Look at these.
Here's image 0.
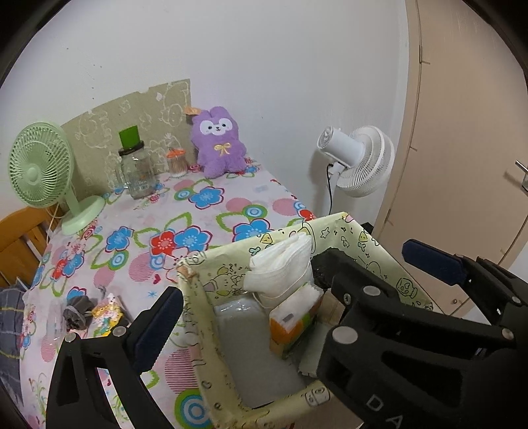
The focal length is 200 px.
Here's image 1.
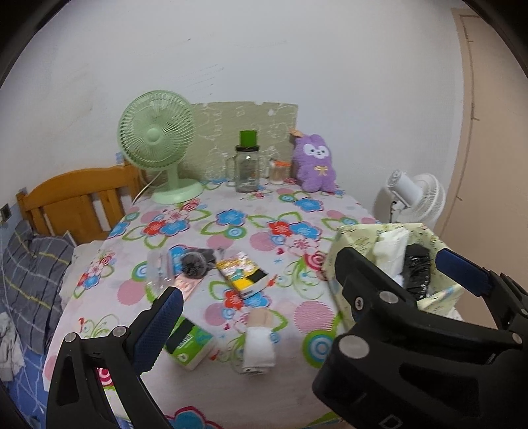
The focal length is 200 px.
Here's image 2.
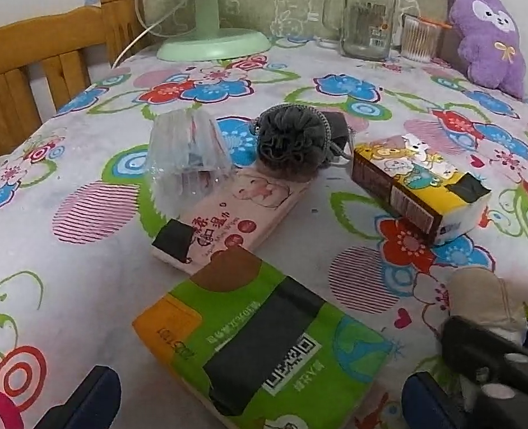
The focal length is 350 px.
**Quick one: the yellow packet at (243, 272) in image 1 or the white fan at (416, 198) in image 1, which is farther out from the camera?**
white fan

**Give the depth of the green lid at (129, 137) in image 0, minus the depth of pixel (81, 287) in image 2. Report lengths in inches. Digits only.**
8.9

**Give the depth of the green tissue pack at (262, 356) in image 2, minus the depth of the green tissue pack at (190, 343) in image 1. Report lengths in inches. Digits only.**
-3.9

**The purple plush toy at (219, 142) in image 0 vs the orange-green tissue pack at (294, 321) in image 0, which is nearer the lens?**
orange-green tissue pack

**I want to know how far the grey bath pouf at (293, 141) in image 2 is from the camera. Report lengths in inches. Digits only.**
7.1

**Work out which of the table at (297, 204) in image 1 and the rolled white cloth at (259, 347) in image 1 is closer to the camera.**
rolled white cloth

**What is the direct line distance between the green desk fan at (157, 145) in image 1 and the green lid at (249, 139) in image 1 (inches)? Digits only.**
10.2

